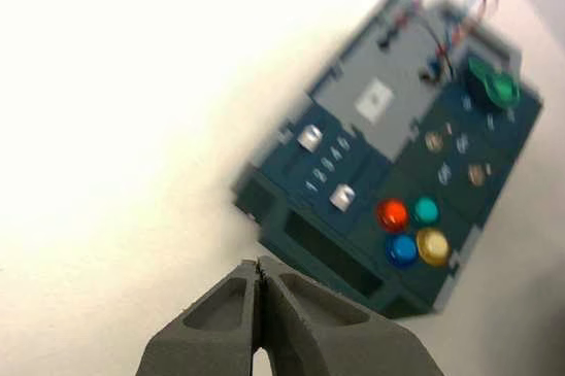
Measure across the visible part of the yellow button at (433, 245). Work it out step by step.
Physical size ≈ 3.3 cm
Edges: (433, 229), (433, 265)
Size in pixels = 265 - 229 = 36 px
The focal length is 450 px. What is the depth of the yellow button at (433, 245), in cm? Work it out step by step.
Depth = focal length * physical size / size in pixels = 450 * 3.3 / 36 = 41.2 cm
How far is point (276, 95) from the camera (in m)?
0.541
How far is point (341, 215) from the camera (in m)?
0.407
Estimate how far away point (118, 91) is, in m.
0.499
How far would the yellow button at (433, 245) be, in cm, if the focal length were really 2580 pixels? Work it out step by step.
Depth = focal length * physical size / size in pixels = 2580 * 3.3 / 36 = 236.5 cm
